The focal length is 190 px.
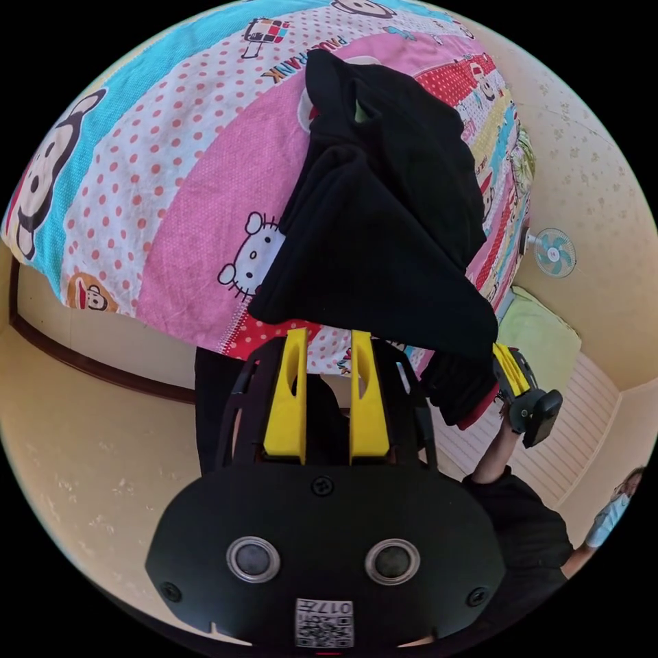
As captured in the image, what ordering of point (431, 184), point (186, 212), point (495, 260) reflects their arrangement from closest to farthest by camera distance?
point (186, 212)
point (431, 184)
point (495, 260)

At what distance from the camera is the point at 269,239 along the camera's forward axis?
18.5 cm

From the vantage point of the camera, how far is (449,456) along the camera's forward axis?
2221 mm

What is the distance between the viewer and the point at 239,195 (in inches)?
5.76

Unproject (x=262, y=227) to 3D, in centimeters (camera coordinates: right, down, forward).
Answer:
(-7.2, -11.2, 17.5)

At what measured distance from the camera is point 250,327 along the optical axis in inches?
9.12

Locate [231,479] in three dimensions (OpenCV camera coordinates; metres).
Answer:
(-0.031, 0.045, 0.046)

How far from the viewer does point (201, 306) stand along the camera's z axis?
0.608 ft

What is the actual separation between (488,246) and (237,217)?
0.855m

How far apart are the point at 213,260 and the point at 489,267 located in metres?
0.999

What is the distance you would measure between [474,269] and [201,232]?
79.8cm

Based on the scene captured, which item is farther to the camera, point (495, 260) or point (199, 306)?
point (495, 260)

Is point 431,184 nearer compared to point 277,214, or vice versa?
point 277,214

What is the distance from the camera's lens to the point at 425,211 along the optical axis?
0.840ft

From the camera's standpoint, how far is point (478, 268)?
590mm

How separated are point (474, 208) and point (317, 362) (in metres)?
0.515

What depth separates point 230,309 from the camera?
0.205 meters

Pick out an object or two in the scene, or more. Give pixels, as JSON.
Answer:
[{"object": "green cushion", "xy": [541, 335]}, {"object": "black long sleeve", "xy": [384, 227]}, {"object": "cartoon-print bed cover", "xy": [171, 171]}, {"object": "small fan", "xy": [554, 251]}]
